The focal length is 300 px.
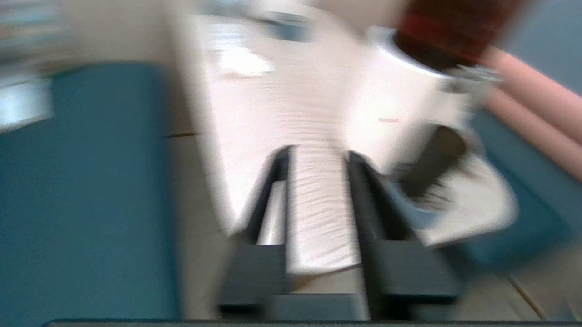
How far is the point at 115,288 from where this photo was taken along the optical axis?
64.1 centimetres

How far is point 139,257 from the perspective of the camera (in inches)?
27.58

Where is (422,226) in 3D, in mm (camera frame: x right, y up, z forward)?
(243, -113, 551)

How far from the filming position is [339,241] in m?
0.497

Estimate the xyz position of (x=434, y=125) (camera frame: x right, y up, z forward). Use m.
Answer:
(0.257, 0.073, 0.531)

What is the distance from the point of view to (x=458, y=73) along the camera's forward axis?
482 millimetres

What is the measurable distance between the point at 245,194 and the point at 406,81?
0.346m

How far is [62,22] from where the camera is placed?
1.050 m

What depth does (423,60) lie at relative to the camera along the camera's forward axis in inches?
19.77

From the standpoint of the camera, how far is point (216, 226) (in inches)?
51.23

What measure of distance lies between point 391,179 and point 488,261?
0.660 m

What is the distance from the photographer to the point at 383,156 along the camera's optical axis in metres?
0.605

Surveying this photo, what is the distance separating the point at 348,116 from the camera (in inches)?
26.91

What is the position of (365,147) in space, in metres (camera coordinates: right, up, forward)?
(0.156, 0.039, 0.627)
